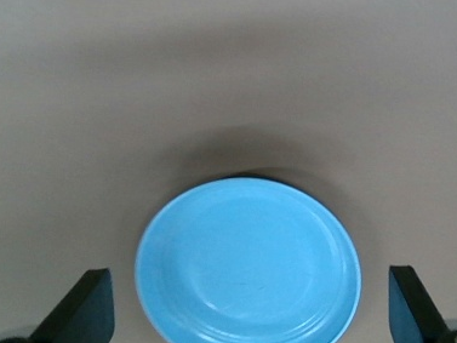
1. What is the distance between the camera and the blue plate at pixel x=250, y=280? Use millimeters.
432
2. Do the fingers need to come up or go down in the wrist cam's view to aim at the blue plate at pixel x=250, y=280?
down
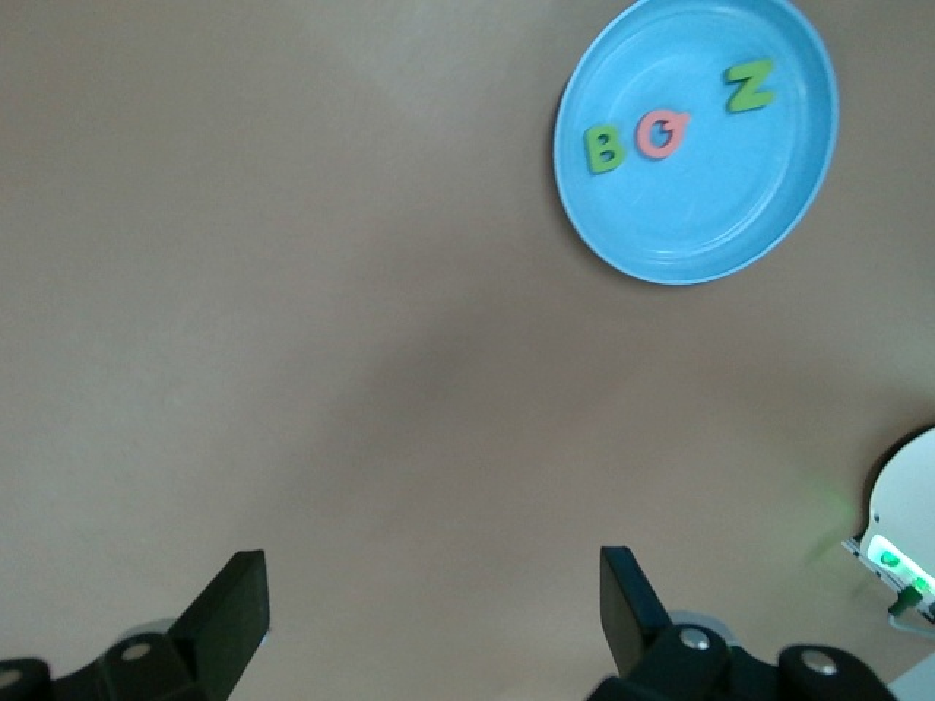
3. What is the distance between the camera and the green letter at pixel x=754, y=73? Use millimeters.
384
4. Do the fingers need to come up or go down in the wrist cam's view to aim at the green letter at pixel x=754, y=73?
up
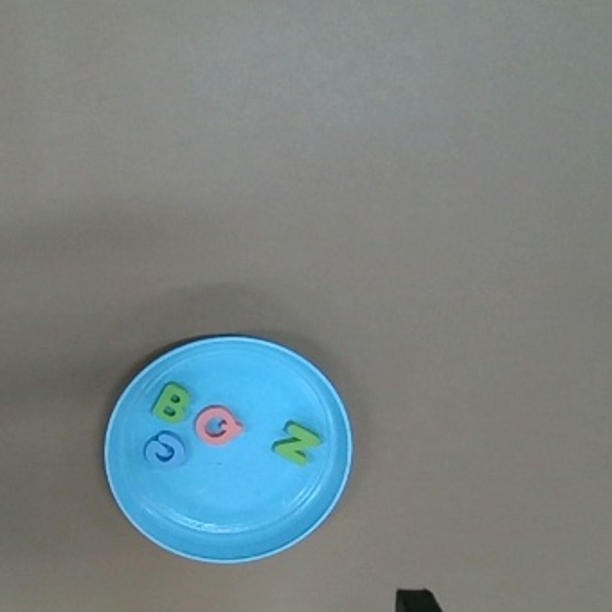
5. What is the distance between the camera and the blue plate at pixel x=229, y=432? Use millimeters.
566
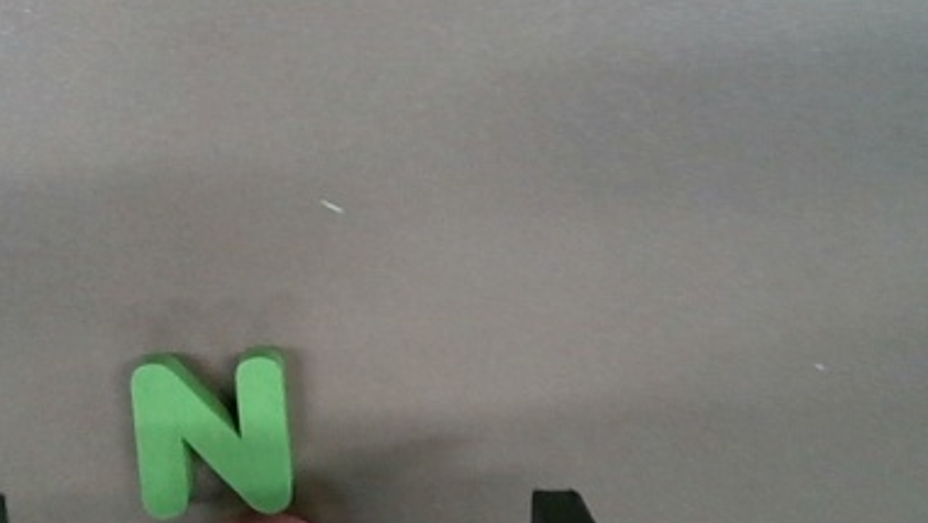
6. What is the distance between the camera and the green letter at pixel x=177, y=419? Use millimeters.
187
